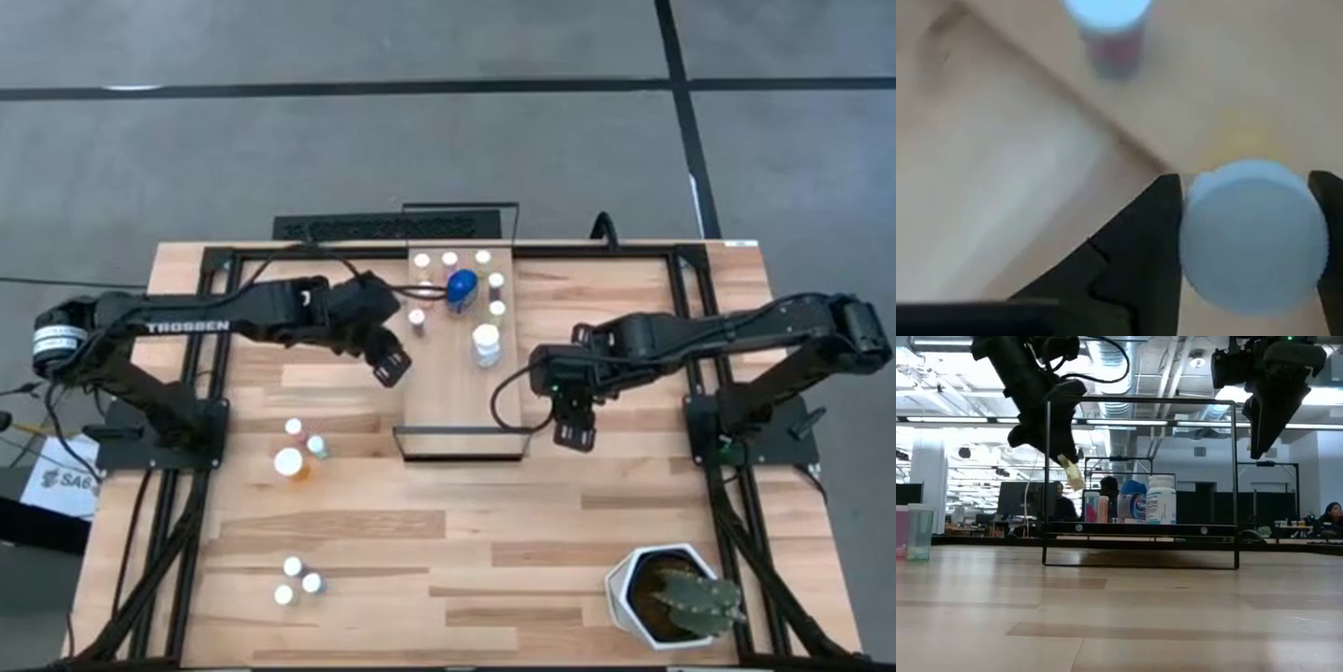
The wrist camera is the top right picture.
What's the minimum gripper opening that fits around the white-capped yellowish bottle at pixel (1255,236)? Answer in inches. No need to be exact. 1
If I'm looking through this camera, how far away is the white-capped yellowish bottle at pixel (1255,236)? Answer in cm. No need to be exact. 9
